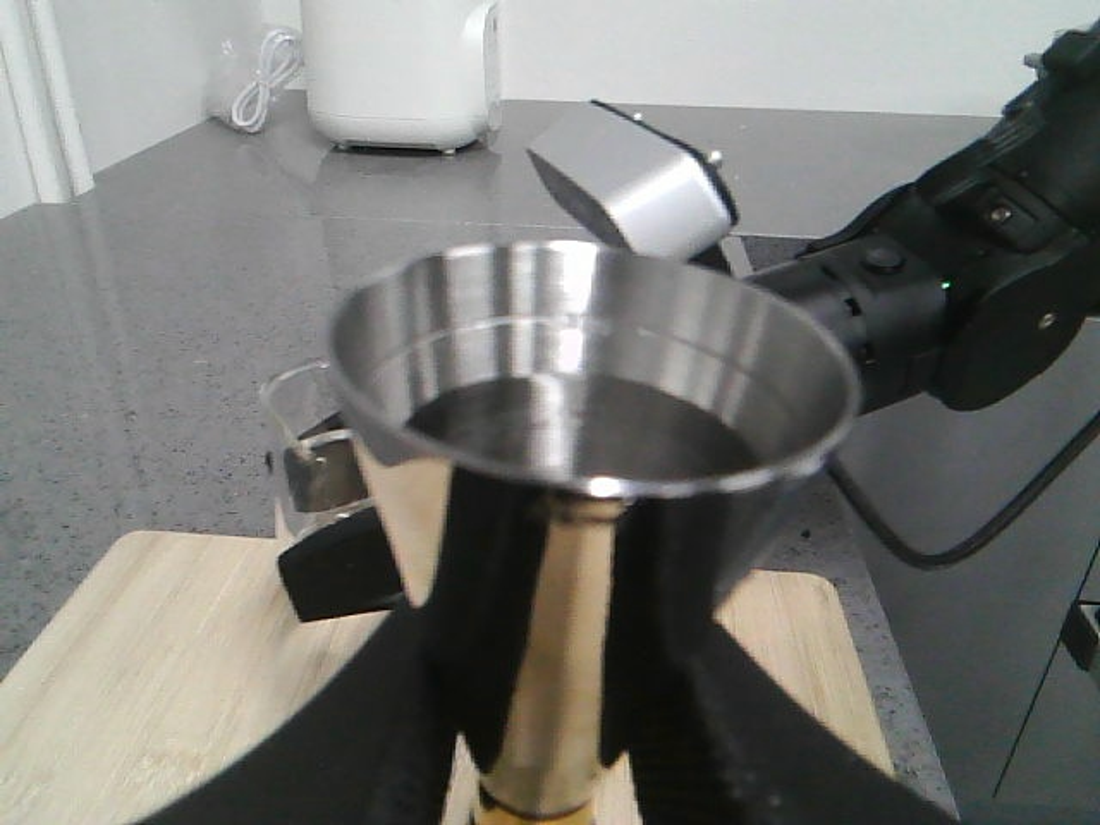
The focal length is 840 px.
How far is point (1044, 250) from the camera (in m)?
0.259
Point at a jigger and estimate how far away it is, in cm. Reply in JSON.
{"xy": [590, 421], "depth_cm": 9.8}
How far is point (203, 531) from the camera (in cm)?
35.7
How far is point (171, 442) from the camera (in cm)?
41.5
